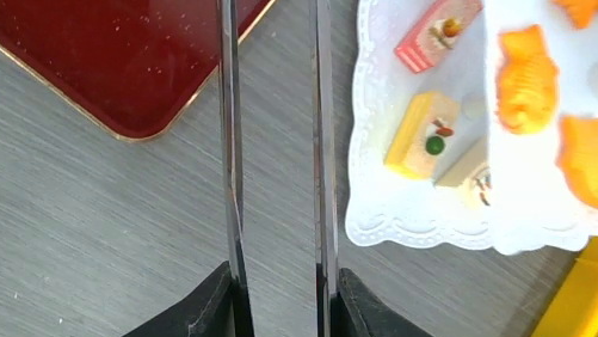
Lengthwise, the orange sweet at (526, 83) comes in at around 60 millimeters.
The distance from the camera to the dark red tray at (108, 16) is 320 millimeters.
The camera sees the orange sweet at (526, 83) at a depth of 250 millimeters.
